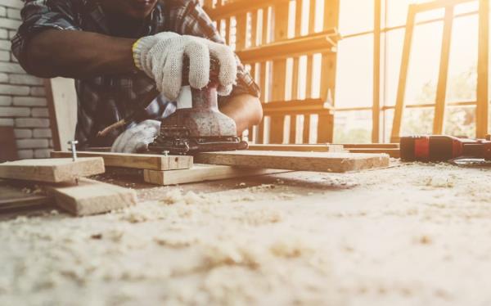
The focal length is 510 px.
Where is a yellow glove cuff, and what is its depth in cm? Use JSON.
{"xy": [136, 54], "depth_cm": 99.8}
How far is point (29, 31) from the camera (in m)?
1.111
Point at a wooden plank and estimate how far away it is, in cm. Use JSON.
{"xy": [296, 160], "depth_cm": 79.3}
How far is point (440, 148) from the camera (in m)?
1.156
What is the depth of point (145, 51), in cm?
98.9
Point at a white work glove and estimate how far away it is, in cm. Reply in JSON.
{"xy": [171, 58], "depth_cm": 90.3}
